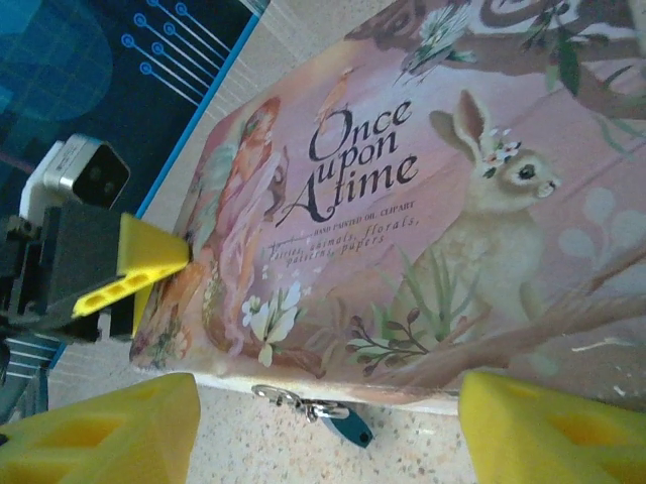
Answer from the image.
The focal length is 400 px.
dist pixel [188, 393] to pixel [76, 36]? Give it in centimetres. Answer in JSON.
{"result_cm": 66.8}
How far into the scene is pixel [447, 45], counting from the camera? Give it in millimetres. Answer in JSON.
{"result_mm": 146}
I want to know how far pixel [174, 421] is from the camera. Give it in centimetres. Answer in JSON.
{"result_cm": 8.1}
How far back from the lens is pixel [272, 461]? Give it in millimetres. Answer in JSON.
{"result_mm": 235}
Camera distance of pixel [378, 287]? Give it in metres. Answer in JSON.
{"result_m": 0.123}
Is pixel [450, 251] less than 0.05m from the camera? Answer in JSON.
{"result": false}
